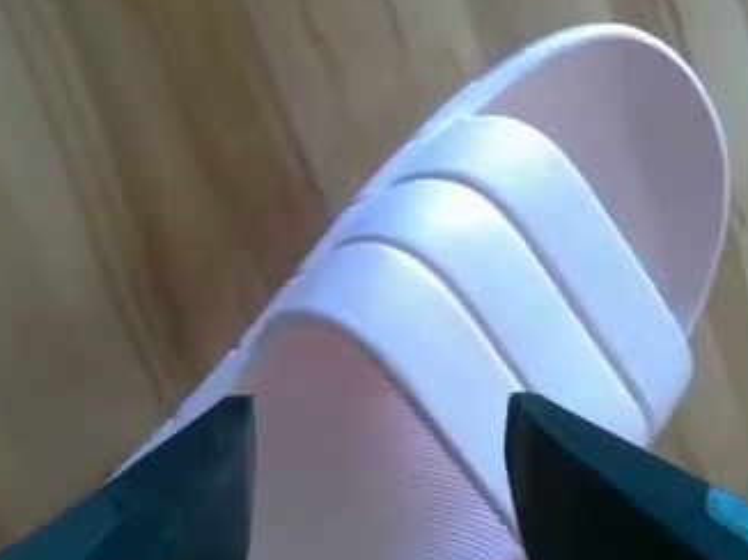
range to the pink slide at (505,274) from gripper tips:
6.9cm
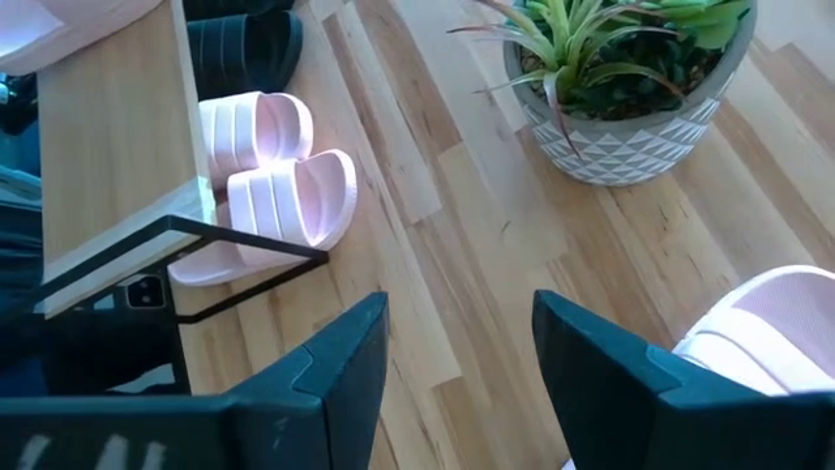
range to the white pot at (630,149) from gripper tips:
19.9cm
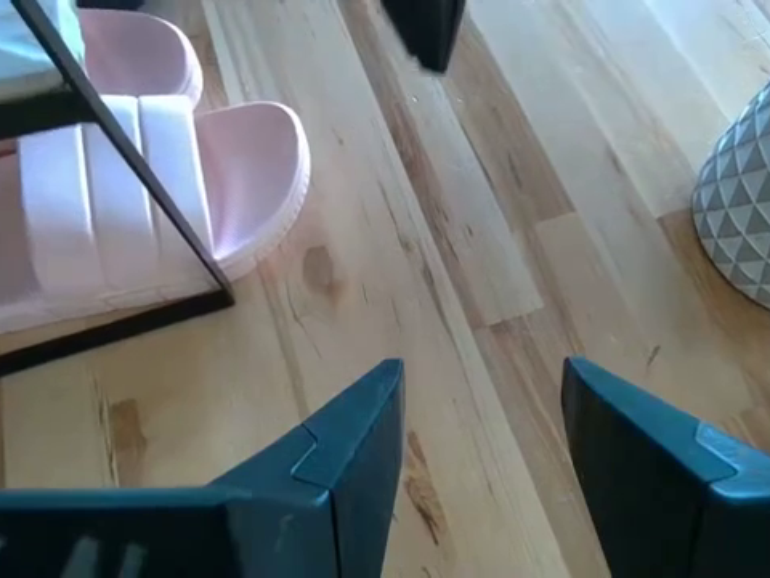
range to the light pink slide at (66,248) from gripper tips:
20.1cm
